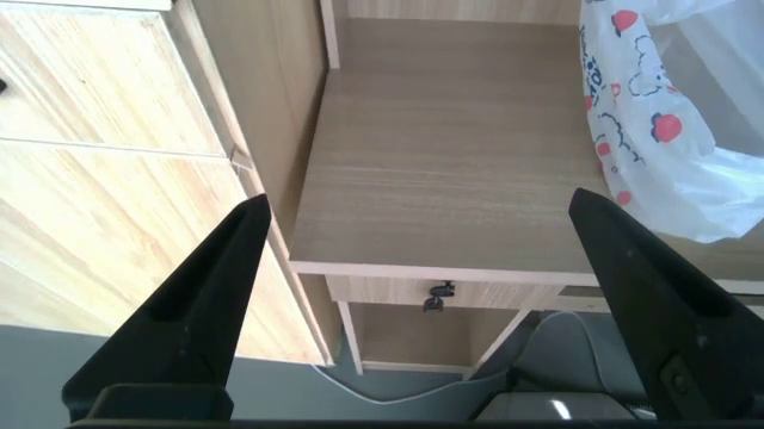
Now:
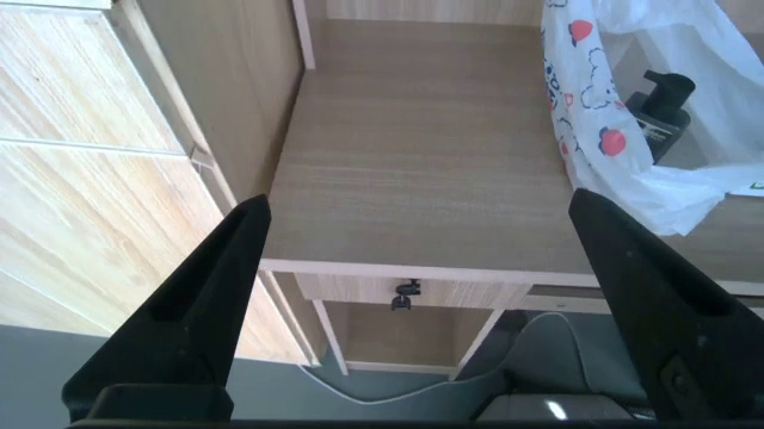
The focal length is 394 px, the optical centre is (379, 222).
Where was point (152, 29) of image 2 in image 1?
[203, 30]
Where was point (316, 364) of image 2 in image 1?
[331, 364]
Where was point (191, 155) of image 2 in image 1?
[231, 157]
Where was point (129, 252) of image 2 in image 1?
[155, 254]
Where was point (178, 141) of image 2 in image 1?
[220, 143]
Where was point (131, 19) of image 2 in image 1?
[185, 21]
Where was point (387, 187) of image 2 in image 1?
[419, 189]
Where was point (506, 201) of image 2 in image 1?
[540, 203]
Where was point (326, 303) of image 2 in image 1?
[351, 304]
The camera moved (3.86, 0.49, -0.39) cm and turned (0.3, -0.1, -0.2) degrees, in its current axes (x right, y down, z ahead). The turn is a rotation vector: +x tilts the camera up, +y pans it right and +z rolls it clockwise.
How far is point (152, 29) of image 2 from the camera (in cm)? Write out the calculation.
Same point in image 1: (203, 30)
Lens distortion: small
Corrected for the turn = (203, 30) rotated by (-0.3, 0.1, 0.2) degrees = (205, 32)
Parallax in x = 205 - 152 = 53 px
Pixels from centre = 205 - 379 = -174 px
Depth = (focal length * move right - pixels from centre * move ahead) / parallax = (394 * 3.86 - (-174) * (-0.39)) / 53 = (1520.84 - 67.86) / 53 = 1452.98 / 53 = 27.4 cm
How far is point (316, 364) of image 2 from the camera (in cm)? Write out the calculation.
Same point in image 1: (331, 364)
Lens distortion: small
Corrected for the turn = (331, 364) rotated by (-0.3, 0.1, 0.2) degrees = (331, 366)
Parallax in x = 331 - 316 = 15 px
Pixels from centre = 331 - 379 = -48 px
Depth = (focal length * move right - pixels from centre * move ahead) / parallax = (394 * 3.86 - (-48) * (-0.39)) / 15 = (1520.84 - 18.72) / 15 = 1502.12 / 15 = 100.1 cm
